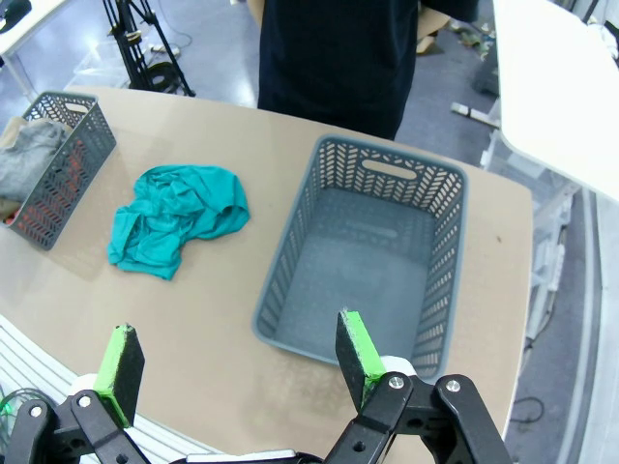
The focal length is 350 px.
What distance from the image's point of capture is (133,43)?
3.946ft

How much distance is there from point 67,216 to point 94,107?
213 millimetres

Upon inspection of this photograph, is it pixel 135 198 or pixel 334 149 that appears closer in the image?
pixel 334 149

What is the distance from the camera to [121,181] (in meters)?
0.601

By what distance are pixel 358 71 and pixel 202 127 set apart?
0.320 meters

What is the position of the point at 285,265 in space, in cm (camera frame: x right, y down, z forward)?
(-3.1, 3.3, 44.7)

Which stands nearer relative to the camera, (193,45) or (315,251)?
(315,251)

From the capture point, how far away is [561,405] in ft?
3.732

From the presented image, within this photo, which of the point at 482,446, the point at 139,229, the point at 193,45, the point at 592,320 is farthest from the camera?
the point at 193,45

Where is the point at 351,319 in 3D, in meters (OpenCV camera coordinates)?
(0.015, 0.029, 0.125)

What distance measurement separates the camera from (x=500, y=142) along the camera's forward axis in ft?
5.325

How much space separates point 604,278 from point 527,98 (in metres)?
1.226

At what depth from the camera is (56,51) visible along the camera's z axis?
2252 mm

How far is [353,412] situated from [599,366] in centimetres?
150.2

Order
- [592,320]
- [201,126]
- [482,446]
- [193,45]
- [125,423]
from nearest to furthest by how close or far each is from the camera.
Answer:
[482,446], [125,423], [201,126], [592,320], [193,45]

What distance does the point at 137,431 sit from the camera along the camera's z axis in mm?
428

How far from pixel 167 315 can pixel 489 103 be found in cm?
215.0

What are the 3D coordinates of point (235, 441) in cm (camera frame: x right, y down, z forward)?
(-10.3, 28.0, 42.5)

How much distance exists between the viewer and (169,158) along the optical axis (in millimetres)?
620

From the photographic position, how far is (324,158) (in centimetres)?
50.4

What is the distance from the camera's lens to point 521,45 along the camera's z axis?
0.819 metres

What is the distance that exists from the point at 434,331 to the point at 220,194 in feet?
1.234

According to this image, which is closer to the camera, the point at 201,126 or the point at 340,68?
the point at 340,68
